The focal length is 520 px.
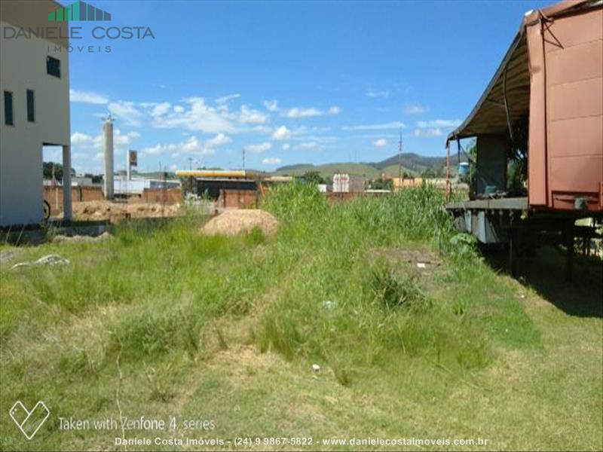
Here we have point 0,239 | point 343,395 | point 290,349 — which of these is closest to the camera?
point 343,395

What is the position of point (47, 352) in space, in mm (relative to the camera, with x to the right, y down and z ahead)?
(-2328, 1155, 4727)

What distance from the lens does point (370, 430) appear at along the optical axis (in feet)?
11.7

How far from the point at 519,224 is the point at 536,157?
1992mm

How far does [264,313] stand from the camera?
18.9 feet

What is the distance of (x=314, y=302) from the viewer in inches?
235

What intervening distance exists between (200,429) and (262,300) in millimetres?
2857

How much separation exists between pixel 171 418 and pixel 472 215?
24.4 feet

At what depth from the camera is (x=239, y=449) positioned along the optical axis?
10.9 feet

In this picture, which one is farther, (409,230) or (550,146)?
(409,230)

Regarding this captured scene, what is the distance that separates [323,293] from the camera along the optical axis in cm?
639

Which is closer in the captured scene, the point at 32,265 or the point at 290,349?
the point at 290,349

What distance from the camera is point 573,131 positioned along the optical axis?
6.02 metres

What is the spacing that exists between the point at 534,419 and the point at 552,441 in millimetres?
296

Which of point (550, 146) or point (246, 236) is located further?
point (246, 236)

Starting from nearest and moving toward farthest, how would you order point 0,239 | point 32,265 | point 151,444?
point 151,444
point 32,265
point 0,239

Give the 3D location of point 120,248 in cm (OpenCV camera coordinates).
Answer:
(-362, 44, 1033)

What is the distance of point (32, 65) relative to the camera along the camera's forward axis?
1930 centimetres

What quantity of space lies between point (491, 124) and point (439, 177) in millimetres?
2448

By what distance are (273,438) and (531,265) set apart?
7.87 m

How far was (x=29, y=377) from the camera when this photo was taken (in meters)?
4.35

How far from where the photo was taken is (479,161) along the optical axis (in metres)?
13.1

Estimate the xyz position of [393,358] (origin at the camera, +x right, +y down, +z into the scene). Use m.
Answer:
(0.85, 1.24, 4.82)
